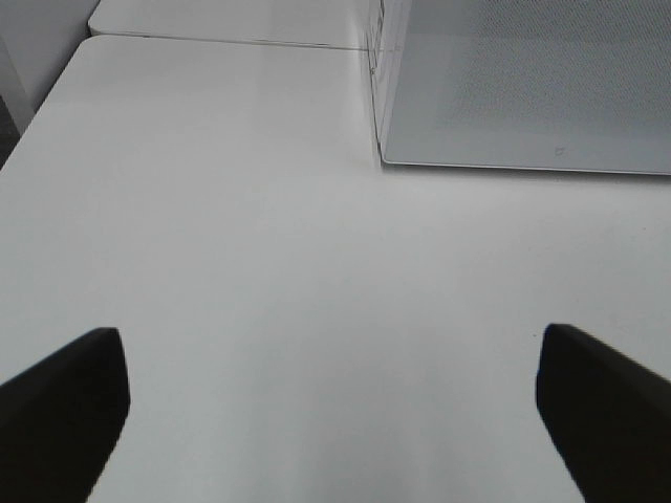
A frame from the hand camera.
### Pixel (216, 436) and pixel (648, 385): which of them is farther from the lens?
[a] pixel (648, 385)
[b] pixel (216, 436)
[b]

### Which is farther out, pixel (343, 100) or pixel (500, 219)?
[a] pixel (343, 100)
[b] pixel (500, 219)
[a]

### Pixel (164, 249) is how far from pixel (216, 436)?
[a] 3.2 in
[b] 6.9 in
[b]

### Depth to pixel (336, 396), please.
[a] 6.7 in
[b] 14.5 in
[b]

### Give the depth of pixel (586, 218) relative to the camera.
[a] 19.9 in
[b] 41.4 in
[a]

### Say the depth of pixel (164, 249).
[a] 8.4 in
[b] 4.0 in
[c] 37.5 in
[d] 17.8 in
[d]

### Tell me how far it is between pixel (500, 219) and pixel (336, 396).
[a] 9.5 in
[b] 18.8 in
[a]

